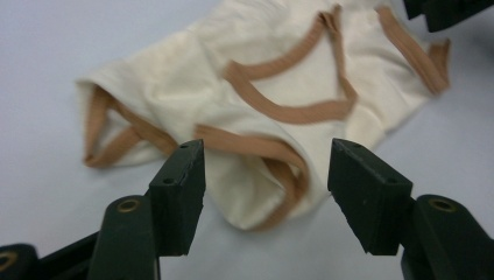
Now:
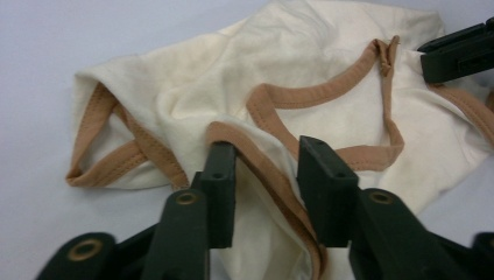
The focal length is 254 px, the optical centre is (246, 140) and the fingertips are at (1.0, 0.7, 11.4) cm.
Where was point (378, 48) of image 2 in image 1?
[323, 18]
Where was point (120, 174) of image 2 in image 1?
[124, 153]
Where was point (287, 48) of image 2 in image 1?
[241, 33]
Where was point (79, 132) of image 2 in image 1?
[87, 127]
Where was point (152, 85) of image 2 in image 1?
[137, 81]
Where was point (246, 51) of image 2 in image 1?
[207, 41]
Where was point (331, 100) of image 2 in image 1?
[291, 69]
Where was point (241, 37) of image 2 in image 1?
[203, 31]
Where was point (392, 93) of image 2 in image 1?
[344, 54]
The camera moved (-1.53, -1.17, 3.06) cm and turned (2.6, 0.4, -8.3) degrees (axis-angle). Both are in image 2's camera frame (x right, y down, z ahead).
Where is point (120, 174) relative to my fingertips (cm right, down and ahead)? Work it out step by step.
In image 1: (124, 153)
Lens distortion: small
With the camera's turn undone = (124, 153) rotated by (-2.6, -0.4, 8.3) degrees = (120, 147)
Parallax in y = 147 - 174 = -27 px
Pixels from centre = 147 - 140 = 7 px
Depth = (focal length * move down - pixels from centre * move ahead) / parallax = (254 * (-1.17) - 7 * 3.06) / (-27) = (-297.18 - 21.42) / (-27) = -318.6 / (-27) = 11.8 cm
Right of the camera = (x - centre x) * depth / focal length = (120 - 246) * 11.8 / 254 = -5.9 cm
Down from the camera = (y - centre y) * depth / focal length = (174 - 140) * 11.8 / 254 = 1.6 cm
From the fingertips = (right, down, depth) - fingertips = (-5.9, 1.6, 11.8) - (1.0, 0.7, 11.4) = (-6.9, 0.9, 0.4) cm
Between the fingers? no
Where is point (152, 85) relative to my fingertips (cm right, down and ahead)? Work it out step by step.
In image 1: (137, 81)
Lens distortion: small
With the camera's turn undone = (137, 81) rotated by (-2.6, -0.4, 8.3) degrees = (145, 78)
Parallax in x = 145 - 152 = -7 px, too small to triangulate
Depth ~ 11.6 cm
Right of the camera = (x - centre x) * depth / focal length = (152 - 246) * 11.6 / 254 = -4.3 cm
Down from the camera = (y - centre y) * depth / focal length = (85 - 140) * 11.6 / 254 = -2.5 cm
From the fingertips = (right, down, depth) - fingertips = (-4.3, -2.5, 11.6) - (1.0, 0.7, 11.4) = (-5.3, -3.2, 0.2) cm
Between the fingers? no
